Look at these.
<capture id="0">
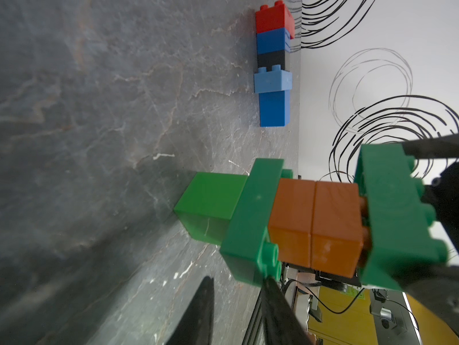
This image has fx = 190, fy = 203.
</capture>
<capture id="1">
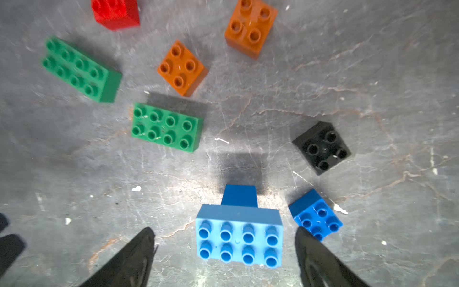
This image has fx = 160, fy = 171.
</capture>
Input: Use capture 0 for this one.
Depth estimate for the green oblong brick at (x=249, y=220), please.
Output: around 9.3 cm
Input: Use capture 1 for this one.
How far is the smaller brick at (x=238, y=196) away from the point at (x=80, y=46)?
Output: around 21.9 cm
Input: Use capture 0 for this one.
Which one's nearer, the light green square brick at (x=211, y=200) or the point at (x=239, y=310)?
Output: the light green square brick at (x=211, y=200)
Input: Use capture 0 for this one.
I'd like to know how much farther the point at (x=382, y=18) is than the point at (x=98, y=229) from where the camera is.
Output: around 37.8 cm
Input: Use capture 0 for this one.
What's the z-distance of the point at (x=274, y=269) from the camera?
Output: around 8.9 cm
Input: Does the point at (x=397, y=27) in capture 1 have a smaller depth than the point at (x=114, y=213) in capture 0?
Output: no
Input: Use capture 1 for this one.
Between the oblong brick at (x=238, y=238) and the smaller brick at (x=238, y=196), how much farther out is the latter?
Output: around 3.0 cm
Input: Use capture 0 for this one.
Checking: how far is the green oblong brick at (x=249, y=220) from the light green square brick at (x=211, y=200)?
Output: around 2.8 cm
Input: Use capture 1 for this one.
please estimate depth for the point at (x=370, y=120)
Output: around 14.5 cm
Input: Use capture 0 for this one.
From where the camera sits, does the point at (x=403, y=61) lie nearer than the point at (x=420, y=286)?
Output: no
